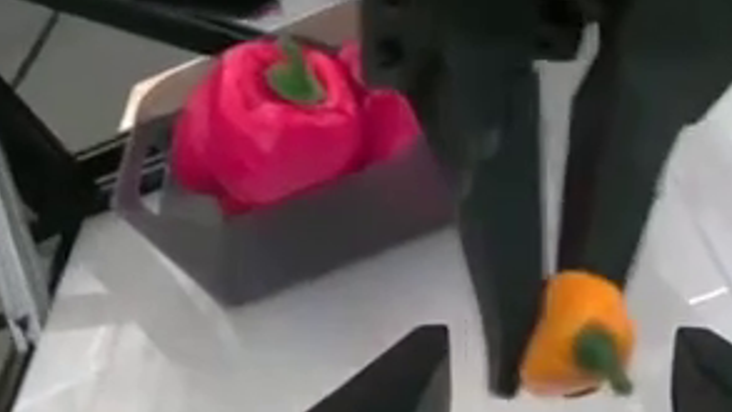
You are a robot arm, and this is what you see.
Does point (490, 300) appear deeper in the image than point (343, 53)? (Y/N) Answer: N
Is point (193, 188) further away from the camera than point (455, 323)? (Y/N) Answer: Y
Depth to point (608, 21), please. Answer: 15.0 cm
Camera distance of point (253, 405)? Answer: 40.1 cm
